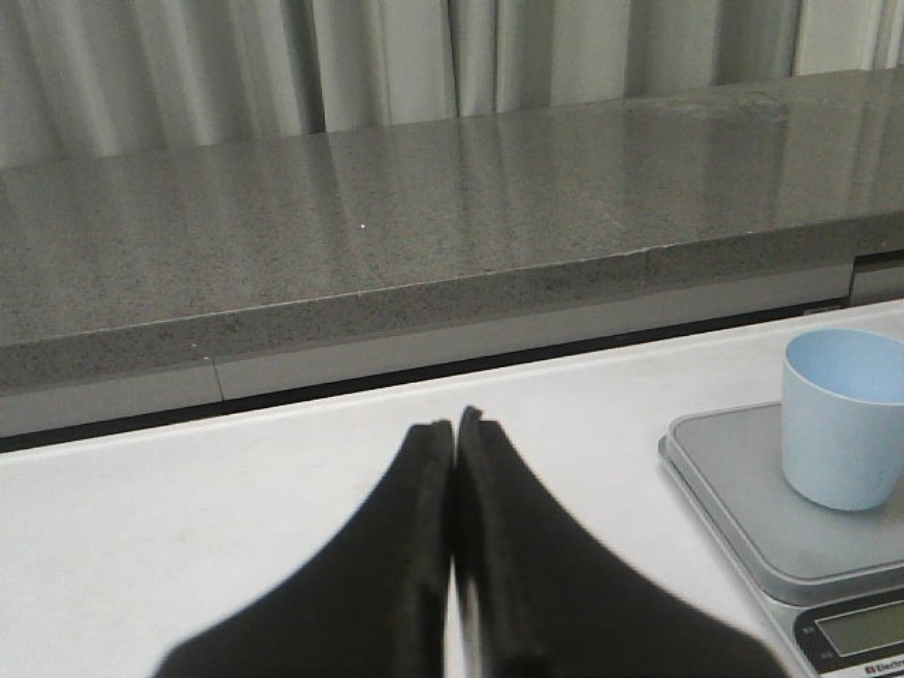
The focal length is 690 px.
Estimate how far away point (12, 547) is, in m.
0.460
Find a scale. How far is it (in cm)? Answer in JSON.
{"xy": [824, 568], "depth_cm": 35.8}
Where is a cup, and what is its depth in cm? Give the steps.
Pixel: (842, 377)
Edge pixels: (842, 329), (842, 509)
Apparent span = 509 - 329 = 180 px
Physical span ≈ 10.1 cm
Distance = focal length × physical span / apparent span = 690 × 10.1 / 180 = 38.7 cm
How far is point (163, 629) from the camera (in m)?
0.394
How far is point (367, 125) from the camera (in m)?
1.156
